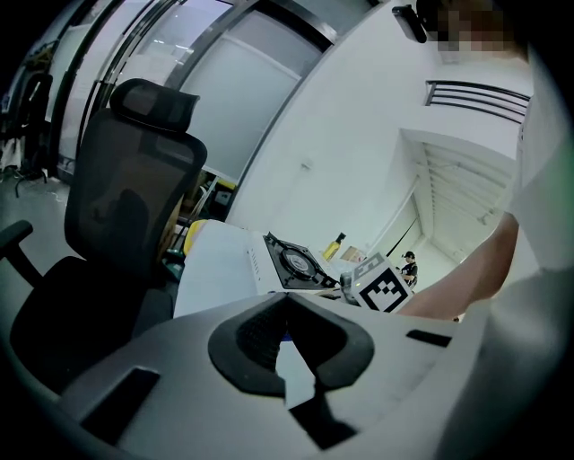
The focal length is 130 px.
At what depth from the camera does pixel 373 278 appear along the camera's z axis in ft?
0.479

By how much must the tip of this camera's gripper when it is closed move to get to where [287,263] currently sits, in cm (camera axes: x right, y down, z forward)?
(-0.3, 4.4, 25.9)

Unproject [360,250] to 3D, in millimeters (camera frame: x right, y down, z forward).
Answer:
(1279, 368, 2108)

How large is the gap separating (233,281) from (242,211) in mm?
855

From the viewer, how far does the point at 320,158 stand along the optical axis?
3.565ft

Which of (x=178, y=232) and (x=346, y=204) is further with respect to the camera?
(x=346, y=204)

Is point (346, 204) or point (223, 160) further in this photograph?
point (346, 204)

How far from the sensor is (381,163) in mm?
1321

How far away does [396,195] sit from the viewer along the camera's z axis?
174.3 centimetres

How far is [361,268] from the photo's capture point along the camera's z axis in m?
0.191

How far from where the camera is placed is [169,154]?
317 mm

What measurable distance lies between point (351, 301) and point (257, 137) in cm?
140.1

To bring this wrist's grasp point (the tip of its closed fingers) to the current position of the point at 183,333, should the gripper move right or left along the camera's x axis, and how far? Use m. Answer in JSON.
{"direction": "left", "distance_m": 0.058}

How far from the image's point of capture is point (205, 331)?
5.3 cm

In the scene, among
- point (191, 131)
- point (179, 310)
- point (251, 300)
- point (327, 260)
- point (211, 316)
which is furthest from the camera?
point (191, 131)

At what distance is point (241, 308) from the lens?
0.077 m

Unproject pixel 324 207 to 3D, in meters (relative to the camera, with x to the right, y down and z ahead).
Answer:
(0.403, -0.224, 1.371)

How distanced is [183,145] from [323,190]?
1167 mm

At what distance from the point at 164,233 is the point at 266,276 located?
0.892m

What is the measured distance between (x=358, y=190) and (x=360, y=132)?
62.7 centimetres

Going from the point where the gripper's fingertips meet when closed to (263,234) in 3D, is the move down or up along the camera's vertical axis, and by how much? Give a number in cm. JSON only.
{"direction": "up", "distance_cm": 3.2}

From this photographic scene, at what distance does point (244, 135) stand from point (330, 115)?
0.779 m

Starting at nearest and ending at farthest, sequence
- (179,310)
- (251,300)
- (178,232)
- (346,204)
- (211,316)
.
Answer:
1. (211,316)
2. (251,300)
3. (179,310)
4. (178,232)
5. (346,204)

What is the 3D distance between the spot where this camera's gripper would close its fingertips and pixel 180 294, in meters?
0.255

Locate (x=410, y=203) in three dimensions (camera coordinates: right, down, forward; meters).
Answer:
(2.773, -0.558, 2.357)

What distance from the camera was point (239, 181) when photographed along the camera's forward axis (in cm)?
124.6

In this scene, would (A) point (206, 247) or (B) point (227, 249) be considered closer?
(A) point (206, 247)
